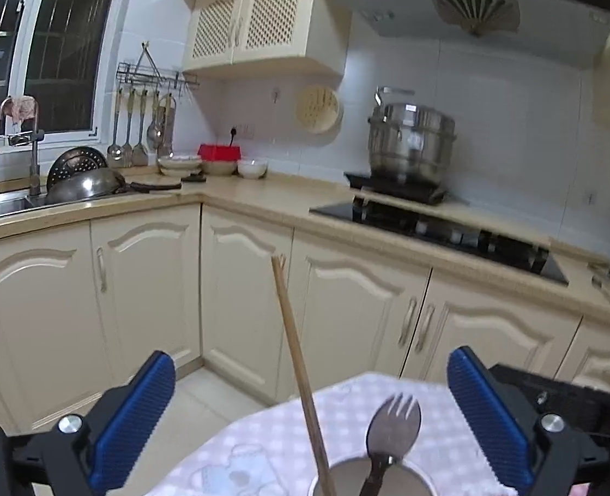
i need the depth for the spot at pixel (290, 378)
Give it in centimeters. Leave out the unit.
110.6
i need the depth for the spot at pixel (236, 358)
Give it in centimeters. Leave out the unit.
125.3
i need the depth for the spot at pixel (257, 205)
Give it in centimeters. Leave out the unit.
104.0
